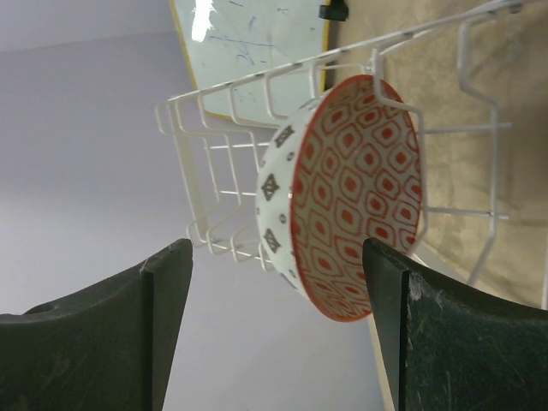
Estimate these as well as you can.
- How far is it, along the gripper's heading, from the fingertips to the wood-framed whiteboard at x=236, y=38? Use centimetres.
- 37.5 cm more.
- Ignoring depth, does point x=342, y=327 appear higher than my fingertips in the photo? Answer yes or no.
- No.
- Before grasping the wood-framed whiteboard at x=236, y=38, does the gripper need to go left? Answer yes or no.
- yes
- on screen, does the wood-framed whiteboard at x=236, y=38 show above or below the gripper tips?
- The wood-framed whiteboard at x=236, y=38 appears above the gripper tips in the shot.
